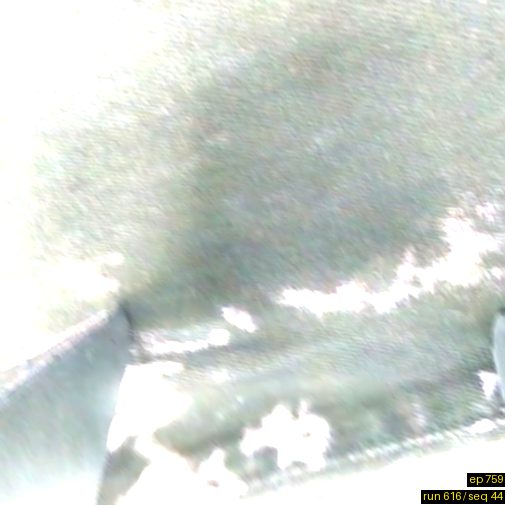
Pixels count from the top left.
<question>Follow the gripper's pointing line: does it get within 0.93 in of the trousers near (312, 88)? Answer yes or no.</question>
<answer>no</answer>
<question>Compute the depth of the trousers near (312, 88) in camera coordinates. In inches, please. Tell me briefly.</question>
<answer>The depth is 4.7 in.</answer>
